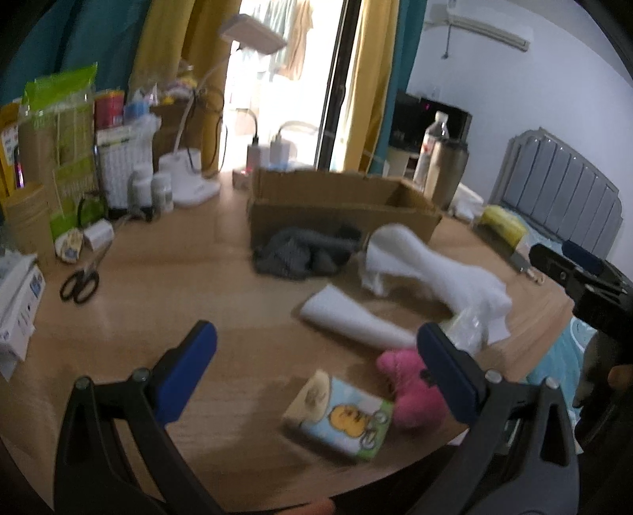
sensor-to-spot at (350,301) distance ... 22.7 centimeters
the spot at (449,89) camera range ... 149.2 centimeters
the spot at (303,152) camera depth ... 163.3 centimeters
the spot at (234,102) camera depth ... 153.2 centimeters
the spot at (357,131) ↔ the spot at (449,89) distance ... 139.4 centimeters
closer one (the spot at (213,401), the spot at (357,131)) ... The spot at (213,401)
